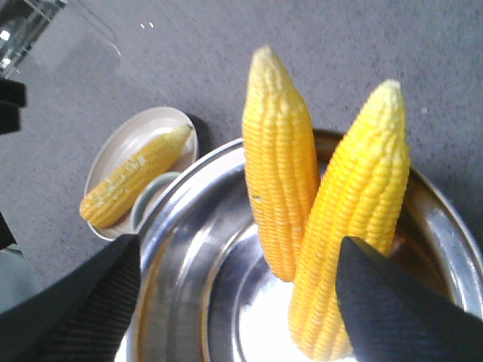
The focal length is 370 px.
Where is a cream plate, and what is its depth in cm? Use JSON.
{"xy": [153, 122], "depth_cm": 53.6}
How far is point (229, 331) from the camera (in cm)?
28.4
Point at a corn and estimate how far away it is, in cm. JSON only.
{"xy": [358, 203], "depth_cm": 18.2}
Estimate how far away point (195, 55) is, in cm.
58.8
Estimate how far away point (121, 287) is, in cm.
10.2
